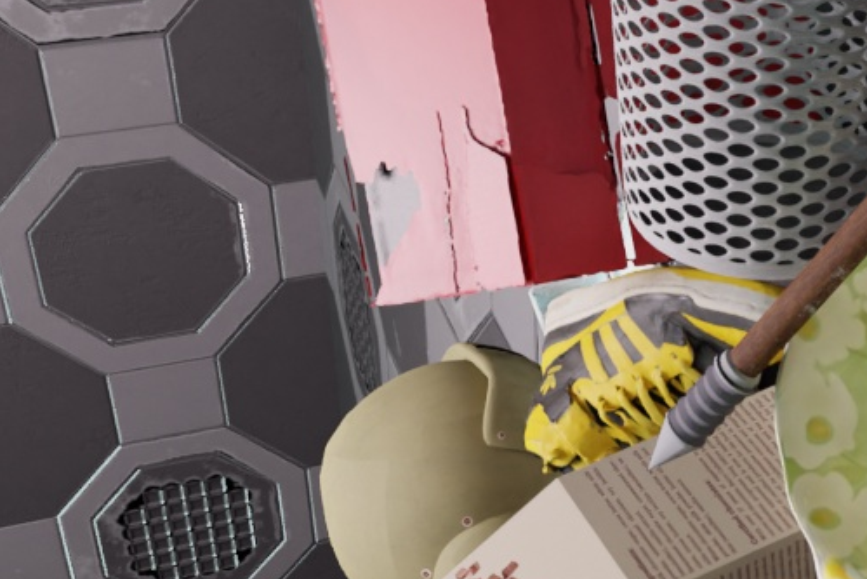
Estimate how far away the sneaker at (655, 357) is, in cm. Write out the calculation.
Opposite edges: (719, 275), (547, 470)
Actual span parallel to the image plane ≈ 15.1 cm
Span in pixels = √((719 − 547)² + (470 − 275)²) = 260 px
Focal length ≈ 1590 px
Depth = focal length × actual span ÷ span in pixels = 1590 × 15.1 ÷ 260 = 92.3 cm
